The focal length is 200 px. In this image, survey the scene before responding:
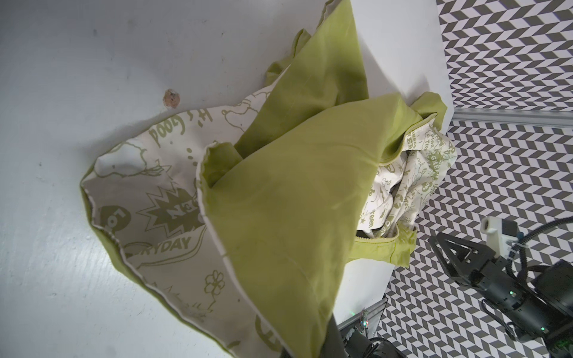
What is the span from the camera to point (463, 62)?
1.627ft

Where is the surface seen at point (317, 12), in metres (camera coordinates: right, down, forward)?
(0.011, -0.184, 0.216)

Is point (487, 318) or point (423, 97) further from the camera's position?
point (487, 318)

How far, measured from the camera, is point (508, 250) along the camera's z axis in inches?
14.04

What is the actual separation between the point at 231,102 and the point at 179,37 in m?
0.05

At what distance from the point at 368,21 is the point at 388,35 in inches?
2.31

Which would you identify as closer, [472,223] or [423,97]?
[423,97]

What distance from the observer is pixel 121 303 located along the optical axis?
0.542 feet

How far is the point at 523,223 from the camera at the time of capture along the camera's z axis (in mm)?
579

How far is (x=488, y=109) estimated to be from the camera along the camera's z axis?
0.63 meters

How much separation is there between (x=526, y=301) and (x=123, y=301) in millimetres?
538

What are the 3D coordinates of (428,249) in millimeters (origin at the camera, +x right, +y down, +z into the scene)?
(428, 183, 712)

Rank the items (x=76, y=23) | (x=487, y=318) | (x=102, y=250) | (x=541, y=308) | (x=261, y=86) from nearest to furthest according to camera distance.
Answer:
1. (x=76, y=23)
2. (x=102, y=250)
3. (x=261, y=86)
4. (x=541, y=308)
5. (x=487, y=318)

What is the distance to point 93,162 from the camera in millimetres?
129

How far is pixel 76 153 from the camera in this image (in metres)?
0.12

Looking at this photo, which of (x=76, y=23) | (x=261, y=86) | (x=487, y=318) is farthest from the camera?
(x=487, y=318)

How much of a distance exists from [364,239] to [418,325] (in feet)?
1.96

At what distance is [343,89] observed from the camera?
0.778 ft

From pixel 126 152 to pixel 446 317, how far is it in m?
0.90

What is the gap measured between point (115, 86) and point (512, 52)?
2.216 ft

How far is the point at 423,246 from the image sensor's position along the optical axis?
0.72 m

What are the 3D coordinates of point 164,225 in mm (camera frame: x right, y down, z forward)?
(-100, 21, 140)

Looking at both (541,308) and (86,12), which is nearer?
(86,12)
